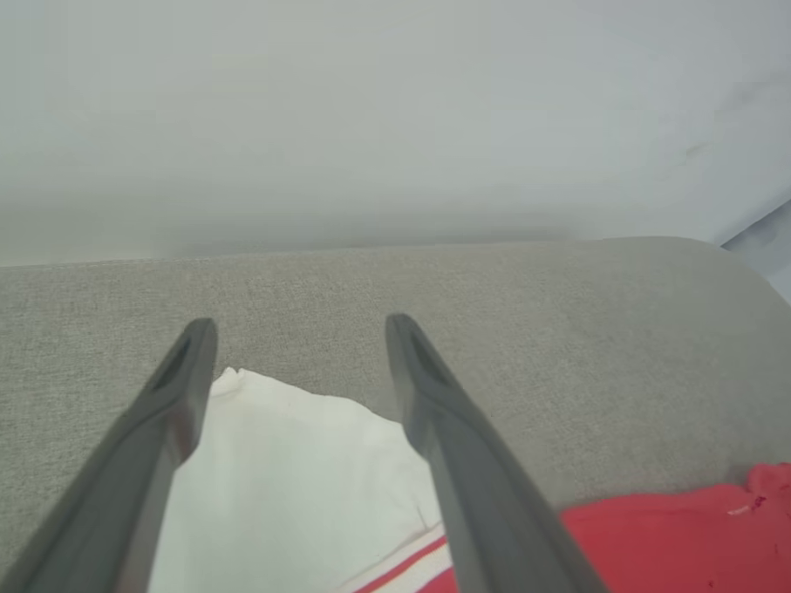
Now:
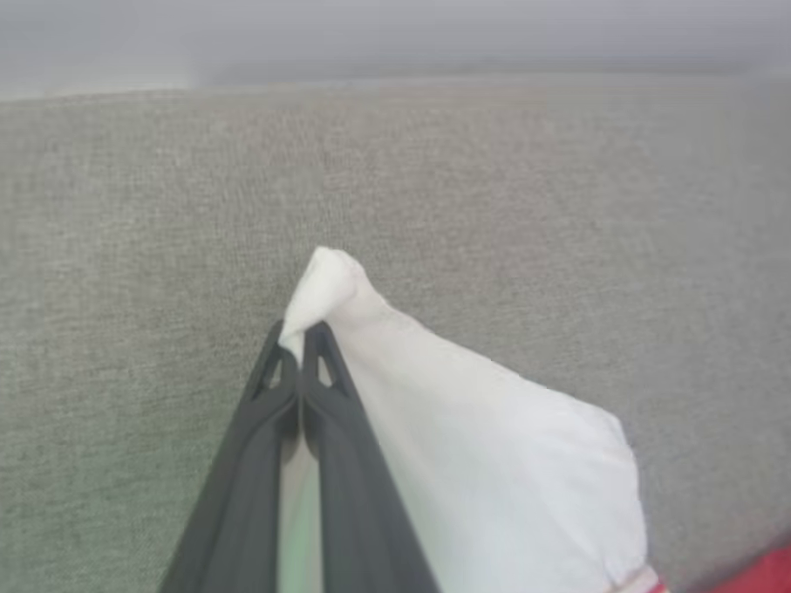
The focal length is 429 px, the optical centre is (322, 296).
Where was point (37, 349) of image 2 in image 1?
[71, 397]
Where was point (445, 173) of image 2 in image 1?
[320, 299]
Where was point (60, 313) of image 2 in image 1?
[87, 377]
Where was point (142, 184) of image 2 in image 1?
[140, 307]
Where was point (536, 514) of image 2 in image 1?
[380, 487]
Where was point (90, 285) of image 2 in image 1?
[106, 361]
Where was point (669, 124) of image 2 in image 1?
[458, 270]
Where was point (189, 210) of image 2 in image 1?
[168, 320]
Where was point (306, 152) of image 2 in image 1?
[238, 289]
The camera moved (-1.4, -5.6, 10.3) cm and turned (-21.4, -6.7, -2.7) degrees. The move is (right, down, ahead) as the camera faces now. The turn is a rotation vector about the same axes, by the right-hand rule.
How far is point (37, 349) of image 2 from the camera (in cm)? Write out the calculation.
Match in image 1: (71, 397)
Lens distortion: small
Without the rotation = (71, 397) rotated by (21.4, 6.7, 2.7) degrees = (137, 223)
Parallax in y = 223 - 349 = -126 px
Pixels from centre = 223 - 296 = -73 px
Depth = (focal length * move down - pixels from centre * move ahead) / parallax = (429 * (-5.6) - (-73) * 10.3) / (-126) = (-2402.4 - (-751.9)) / (-126) = -1650.5 / (-126) = 13.1 cm
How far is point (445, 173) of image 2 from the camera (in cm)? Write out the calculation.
Match in image 1: (320, 299)
Lens distortion: small
Without the rotation = (320, 299) rotated by (21.4, 6.7, 2.7) degrees = (376, 132)
Parallax in x = 376 - 445 = -69 px
Pixels from centre = 376 - 322 = 54 px
Depth = (focal length * move right - pixels from centre * move ahead) / parallax = (429 * (-1.4) - 54 * 10.3) / (-69) = (-600.6 - 556.2) / (-69) = -1156.8 / (-69) = 16.8 cm
